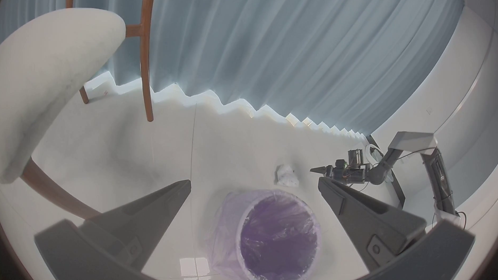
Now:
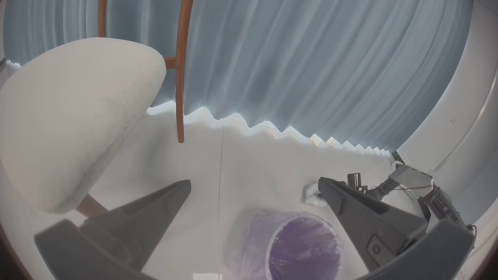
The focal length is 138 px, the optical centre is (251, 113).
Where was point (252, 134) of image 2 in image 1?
[225, 112]
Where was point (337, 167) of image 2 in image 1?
[312, 148]
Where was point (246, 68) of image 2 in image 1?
[219, 41]
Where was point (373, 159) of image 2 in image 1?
[348, 141]
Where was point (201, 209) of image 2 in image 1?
hidden
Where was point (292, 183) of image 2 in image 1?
[267, 162]
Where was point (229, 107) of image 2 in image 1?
[202, 83]
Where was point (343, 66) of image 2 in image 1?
[322, 45]
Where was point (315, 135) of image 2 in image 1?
[291, 114]
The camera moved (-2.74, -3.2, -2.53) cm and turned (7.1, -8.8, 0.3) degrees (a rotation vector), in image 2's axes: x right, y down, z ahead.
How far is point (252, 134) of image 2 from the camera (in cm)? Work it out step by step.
Same point in image 1: (225, 112)
Lens distortion: small
Corrected for the turn = (225, 112) rotated by (-7.1, 8.8, -0.3) degrees = (246, 129)
Disparity in x = 246 - 252 = -6 px, too small to triangulate
Depth by eye: about 80.7 cm
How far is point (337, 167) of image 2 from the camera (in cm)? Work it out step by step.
Same point in image 1: (312, 148)
Lens distortion: too large to triangulate
Depth by eye: about 83.6 cm
